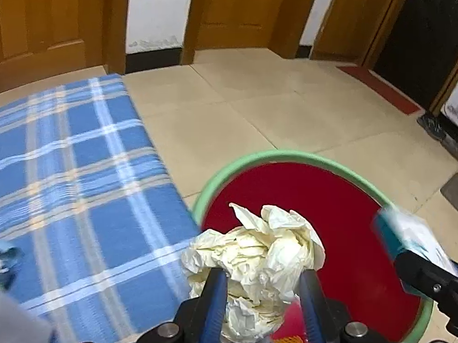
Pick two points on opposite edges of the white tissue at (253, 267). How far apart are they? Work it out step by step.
Real size: about 4.4 cm
Edge pixels: (218, 232), (289, 303)
Size in pixels = sqrt((289 - 218)^2 + (303 - 232)^2) = 100 px
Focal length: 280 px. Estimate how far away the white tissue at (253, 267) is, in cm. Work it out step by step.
Depth = focal length * real size / size in pixels = 280 * 4.4 / 100 = 12.3 cm
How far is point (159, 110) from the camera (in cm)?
120.6
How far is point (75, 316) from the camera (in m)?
0.138
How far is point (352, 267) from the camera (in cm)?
36.8
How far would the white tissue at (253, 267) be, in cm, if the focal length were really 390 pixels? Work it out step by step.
Depth = focal length * real size / size in pixels = 390 * 4.4 / 100 = 17.2 cm
